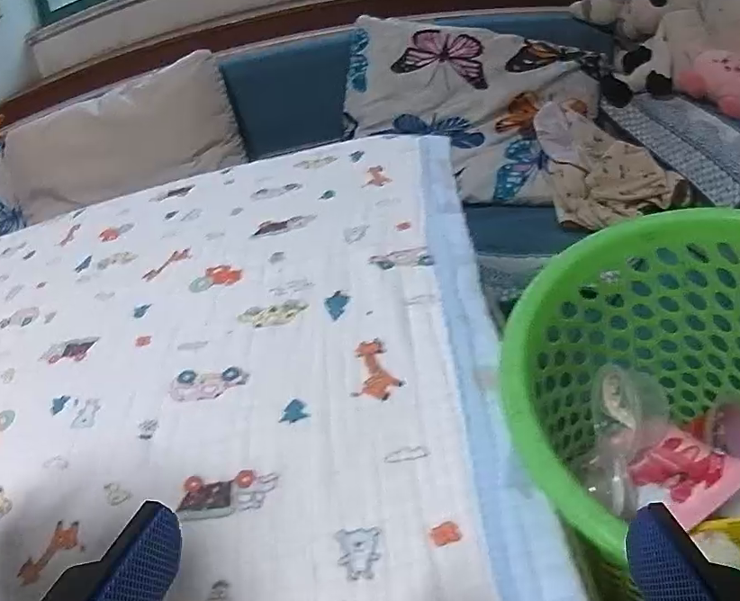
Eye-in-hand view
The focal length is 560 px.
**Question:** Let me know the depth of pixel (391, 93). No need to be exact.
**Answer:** Around 118 centimeters

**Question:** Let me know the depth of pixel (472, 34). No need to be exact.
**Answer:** Around 116 centimeters

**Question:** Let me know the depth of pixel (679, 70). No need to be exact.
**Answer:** Around 100 centimeters

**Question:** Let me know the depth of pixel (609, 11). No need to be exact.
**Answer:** Around 115 centimeters

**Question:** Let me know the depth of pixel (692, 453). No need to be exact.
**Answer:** Around 30 centimeters

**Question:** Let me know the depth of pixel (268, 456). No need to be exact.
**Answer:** Around 28 centimeters

